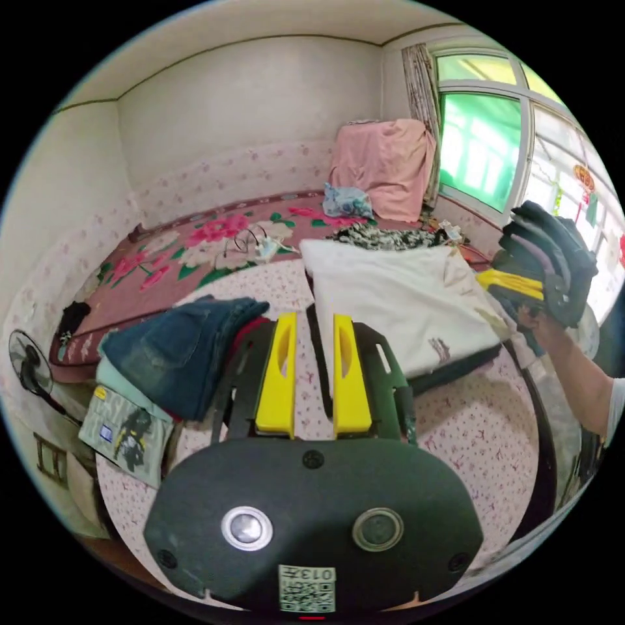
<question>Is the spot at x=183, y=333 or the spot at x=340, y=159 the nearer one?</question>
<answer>The spot at x=183, y=333.</answer>
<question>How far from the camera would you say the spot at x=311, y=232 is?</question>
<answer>39.4 inches.</answer>
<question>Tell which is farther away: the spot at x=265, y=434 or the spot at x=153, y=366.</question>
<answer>The spot at x=153, y=366.</answer>
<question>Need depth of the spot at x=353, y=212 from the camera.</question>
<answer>44.4 inches.</answer>
